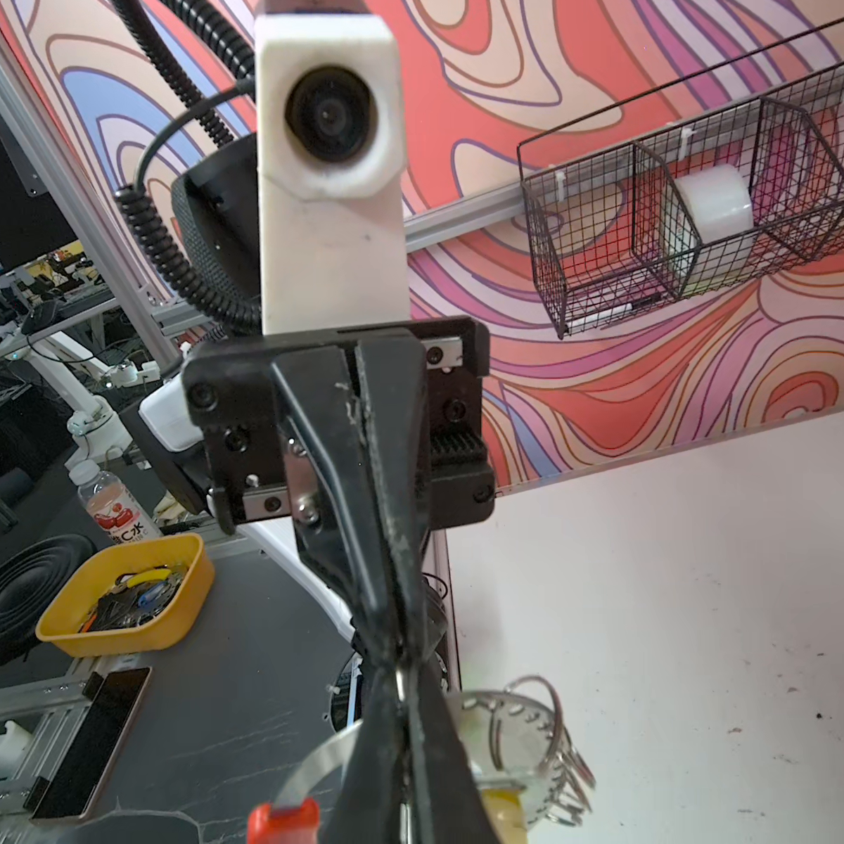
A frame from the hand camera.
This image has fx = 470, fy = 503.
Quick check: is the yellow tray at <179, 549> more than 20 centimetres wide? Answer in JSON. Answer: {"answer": true}
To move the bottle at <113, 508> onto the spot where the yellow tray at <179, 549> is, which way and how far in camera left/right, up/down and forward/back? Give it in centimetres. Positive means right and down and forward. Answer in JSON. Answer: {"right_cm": 12.3, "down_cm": 5.7, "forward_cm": -3.0}
